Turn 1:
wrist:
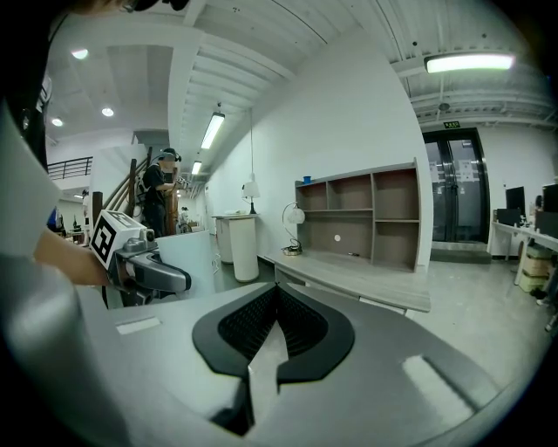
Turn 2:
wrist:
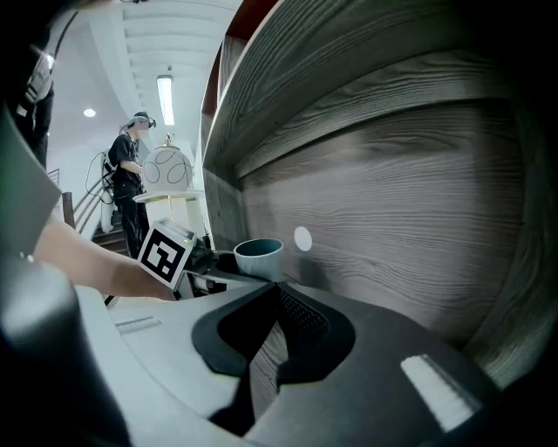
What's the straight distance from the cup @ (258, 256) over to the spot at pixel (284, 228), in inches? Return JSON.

{"value_in": 5.1}

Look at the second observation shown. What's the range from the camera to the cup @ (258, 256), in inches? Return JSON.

{"value_in": 6.9}

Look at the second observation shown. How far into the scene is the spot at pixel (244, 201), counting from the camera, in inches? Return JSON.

{"value_in": 17.9}

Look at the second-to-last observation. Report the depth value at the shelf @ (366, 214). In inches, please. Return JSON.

{"value_in": 31.6}

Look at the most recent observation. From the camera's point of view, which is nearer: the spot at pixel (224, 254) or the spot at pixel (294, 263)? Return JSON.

{"value": "spot at pixel (224, 254)"}

